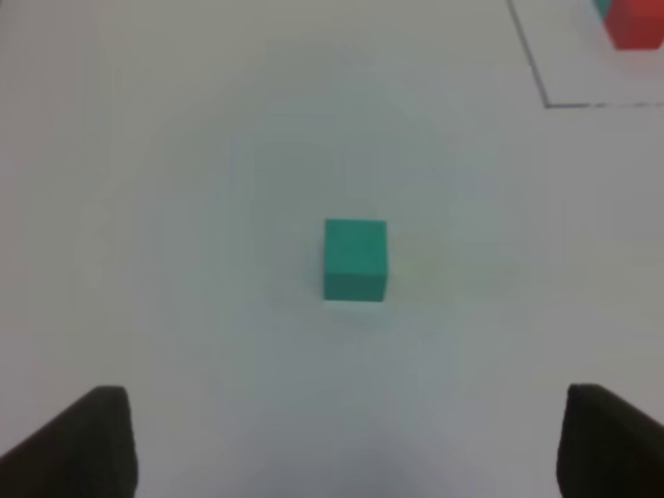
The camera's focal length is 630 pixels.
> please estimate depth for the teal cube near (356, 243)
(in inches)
approximately 14.9 in
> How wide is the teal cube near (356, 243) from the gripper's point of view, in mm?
approximately 37 mm
